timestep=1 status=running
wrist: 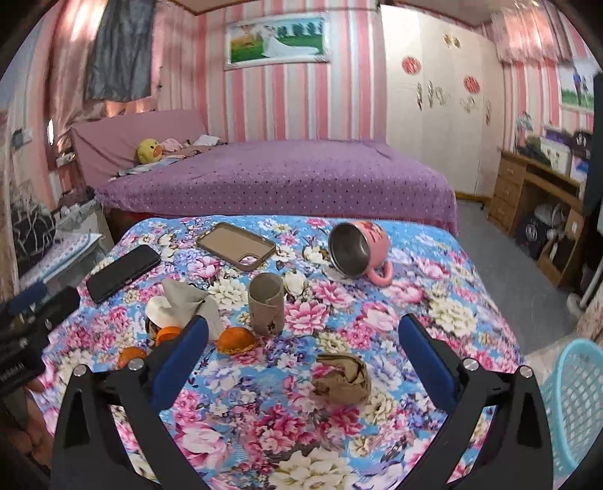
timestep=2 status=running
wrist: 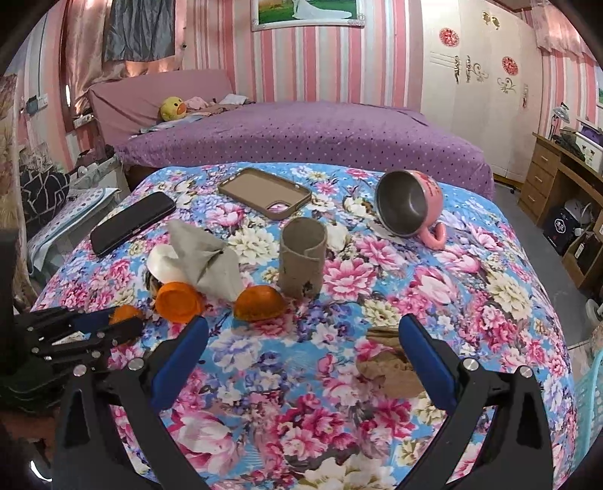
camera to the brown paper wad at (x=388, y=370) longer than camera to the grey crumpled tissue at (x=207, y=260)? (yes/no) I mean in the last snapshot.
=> no
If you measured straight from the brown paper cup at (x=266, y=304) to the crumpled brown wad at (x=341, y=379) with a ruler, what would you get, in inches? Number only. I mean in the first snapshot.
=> 3.8
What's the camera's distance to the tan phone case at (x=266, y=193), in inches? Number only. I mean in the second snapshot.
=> 12.9
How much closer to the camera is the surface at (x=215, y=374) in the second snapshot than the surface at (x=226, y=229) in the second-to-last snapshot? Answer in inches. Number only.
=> 11.4
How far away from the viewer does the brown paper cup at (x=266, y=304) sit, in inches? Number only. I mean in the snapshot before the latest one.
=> 8.3
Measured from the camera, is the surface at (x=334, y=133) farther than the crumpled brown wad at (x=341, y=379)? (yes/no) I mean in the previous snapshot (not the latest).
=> yes
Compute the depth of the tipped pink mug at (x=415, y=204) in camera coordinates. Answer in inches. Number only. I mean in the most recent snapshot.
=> 10.1
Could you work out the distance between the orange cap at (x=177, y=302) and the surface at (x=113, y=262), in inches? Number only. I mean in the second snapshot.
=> 6.3
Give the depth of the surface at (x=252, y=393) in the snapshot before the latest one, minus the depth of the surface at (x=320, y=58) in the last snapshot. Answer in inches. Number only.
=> -71.8
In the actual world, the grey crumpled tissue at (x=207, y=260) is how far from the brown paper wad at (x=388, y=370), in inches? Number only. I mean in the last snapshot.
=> 6.1
